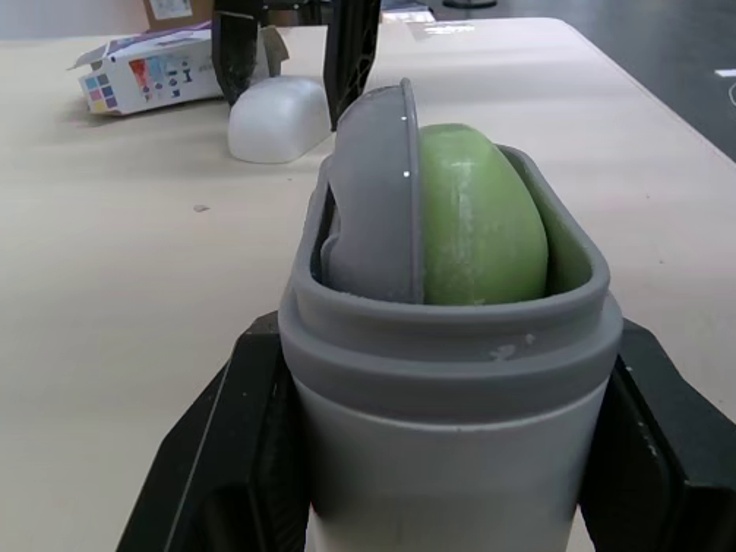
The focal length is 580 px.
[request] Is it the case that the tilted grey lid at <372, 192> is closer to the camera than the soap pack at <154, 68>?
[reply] Yep
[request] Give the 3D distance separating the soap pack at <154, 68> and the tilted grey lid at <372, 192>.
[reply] 32 cm
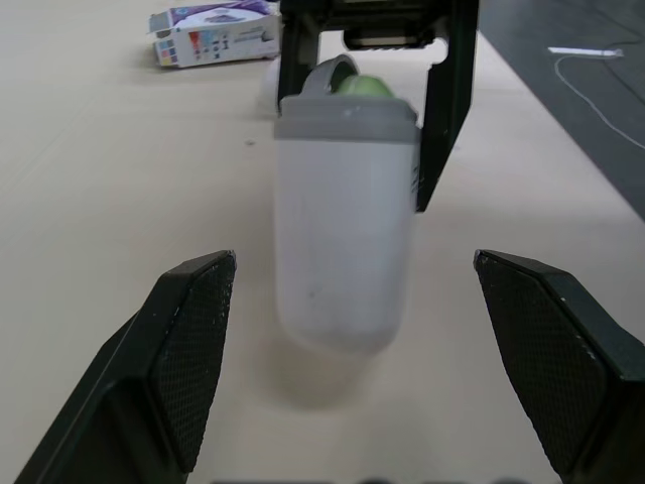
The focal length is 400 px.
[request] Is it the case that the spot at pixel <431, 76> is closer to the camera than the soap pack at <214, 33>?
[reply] Yep
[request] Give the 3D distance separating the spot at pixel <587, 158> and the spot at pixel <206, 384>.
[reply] 32 cm
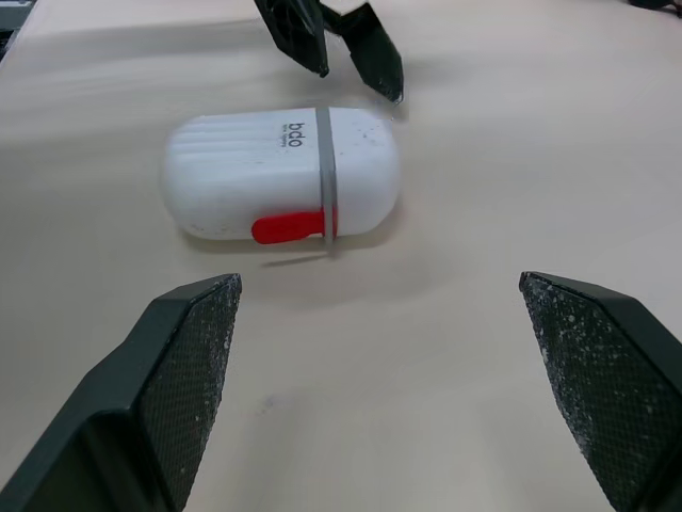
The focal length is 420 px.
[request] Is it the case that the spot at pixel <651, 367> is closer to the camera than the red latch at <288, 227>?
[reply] Yep
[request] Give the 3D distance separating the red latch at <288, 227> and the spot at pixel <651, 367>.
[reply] 14 cm
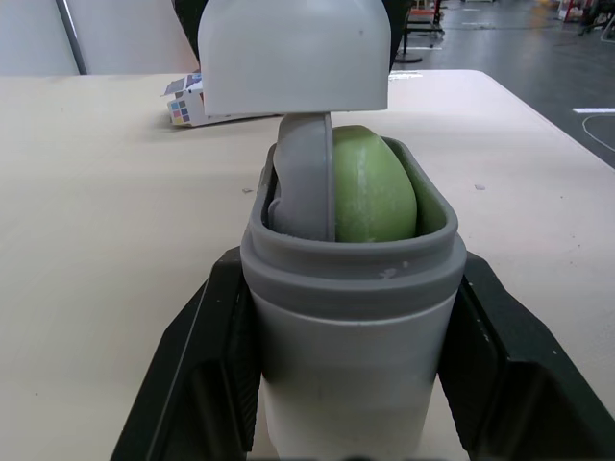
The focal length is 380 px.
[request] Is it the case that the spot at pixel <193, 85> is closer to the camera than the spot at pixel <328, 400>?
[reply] Nope
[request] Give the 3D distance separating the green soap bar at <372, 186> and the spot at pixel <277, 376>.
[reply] 4 cm
